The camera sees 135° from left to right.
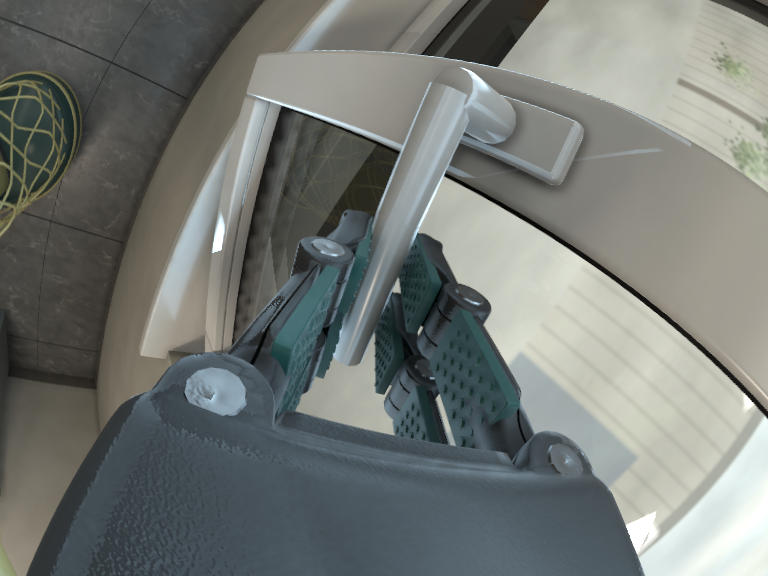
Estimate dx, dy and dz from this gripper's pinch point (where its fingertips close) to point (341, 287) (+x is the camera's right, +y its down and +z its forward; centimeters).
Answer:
(-0.7, -0.3, -4.2)

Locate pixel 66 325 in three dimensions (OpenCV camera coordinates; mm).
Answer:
(-1855, 219, 1254)

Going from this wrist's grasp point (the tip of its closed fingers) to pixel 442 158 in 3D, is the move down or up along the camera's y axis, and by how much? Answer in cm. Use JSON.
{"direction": "up", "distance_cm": 4.5}

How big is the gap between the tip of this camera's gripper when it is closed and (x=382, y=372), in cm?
3.1

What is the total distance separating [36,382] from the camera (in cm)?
113.2

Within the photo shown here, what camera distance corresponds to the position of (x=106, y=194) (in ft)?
3.70

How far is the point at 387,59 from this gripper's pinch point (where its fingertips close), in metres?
0.16

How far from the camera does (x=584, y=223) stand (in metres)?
0.11

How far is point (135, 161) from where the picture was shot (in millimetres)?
1150

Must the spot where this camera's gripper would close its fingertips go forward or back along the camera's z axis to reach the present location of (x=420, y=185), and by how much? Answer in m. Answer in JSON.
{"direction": "back", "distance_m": 0.025}

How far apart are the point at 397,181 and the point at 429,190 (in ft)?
0.04

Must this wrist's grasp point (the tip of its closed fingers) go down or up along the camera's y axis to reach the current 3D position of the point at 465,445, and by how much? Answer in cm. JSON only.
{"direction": "down", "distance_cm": 3.3}

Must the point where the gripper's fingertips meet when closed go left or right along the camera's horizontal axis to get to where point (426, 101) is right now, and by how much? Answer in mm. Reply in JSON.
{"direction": "right", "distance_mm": 18}

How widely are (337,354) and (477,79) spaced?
12.5cm

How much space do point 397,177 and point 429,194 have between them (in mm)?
12

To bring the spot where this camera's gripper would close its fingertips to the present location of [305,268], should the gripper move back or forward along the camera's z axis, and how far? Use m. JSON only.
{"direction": "back", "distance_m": 0.048}

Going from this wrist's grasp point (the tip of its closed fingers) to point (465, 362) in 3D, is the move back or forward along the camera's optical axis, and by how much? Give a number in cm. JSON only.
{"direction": "back", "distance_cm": 5.4}

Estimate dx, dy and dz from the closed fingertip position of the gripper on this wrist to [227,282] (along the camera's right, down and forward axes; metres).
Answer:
(-0.239, -0.011, 0.338)

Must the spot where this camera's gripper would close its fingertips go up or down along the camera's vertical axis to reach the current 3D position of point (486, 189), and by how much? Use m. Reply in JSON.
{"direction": "up", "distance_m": 0.047}

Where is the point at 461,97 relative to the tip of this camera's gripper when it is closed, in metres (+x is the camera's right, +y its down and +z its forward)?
(0.029, -0.063, -0.039)
